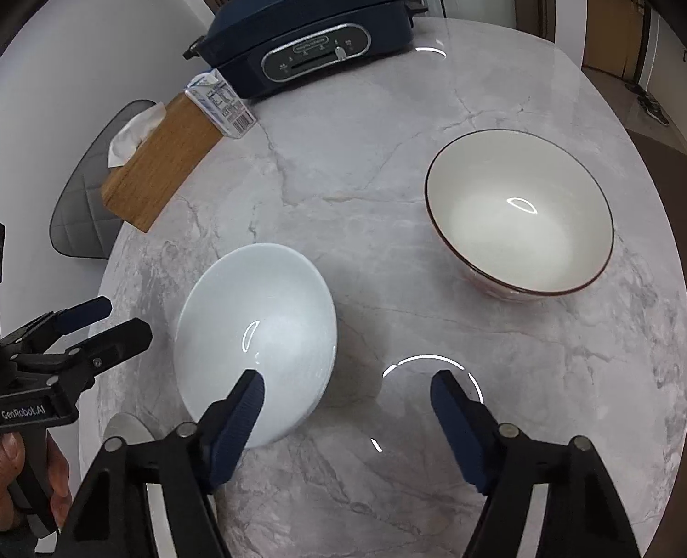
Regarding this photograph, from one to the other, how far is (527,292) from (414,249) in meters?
0.104

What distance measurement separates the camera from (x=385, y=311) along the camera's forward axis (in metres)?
0.195

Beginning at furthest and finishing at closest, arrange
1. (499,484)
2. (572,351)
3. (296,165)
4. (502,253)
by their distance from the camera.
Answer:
(296,165) > (502,253) > (572,351) > (499,484)

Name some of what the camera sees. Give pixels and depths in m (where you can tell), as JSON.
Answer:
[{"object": "dark blue electric cooker", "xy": [309, 37]}, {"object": "milk carton", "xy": [223, 104], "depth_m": 0.302}, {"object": "wooden tissue box", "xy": [161, 161], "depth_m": 0.323}, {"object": "plain white bowl", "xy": [258, 335], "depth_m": 0.194}]

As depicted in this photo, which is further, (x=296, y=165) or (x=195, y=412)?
(x=296, y=165)

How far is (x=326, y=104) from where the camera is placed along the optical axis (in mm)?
318

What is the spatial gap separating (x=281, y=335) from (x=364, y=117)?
0.251 metres

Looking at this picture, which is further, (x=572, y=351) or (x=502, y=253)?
(x=502, y=253)

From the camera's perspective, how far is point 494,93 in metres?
0.246

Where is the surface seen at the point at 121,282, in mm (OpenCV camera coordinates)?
(-347, -3, 342)

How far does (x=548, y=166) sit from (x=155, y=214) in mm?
474

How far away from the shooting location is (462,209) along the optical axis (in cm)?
18.2

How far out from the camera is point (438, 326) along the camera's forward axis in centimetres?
17.9

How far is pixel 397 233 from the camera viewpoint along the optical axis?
0.704 ft

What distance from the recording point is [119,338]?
11.1 cm

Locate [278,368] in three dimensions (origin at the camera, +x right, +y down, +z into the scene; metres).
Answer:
(-0.045, 0.061, 0.183)

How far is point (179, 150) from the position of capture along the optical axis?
33.7 cm

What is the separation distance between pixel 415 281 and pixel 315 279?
0.262 ft
